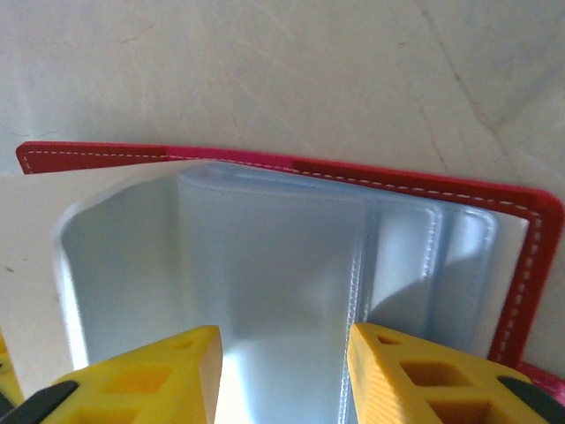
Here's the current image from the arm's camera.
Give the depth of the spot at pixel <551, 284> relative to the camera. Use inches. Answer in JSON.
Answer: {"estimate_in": 2.9}
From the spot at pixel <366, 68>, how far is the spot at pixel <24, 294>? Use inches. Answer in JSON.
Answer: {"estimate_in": 4.2}
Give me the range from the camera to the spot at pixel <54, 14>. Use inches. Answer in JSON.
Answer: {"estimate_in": 4.8}
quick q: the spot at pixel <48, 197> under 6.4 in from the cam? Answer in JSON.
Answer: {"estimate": true}
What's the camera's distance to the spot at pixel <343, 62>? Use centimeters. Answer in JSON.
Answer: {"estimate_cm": 7.9}
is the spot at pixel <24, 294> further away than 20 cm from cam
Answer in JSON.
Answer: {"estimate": false}
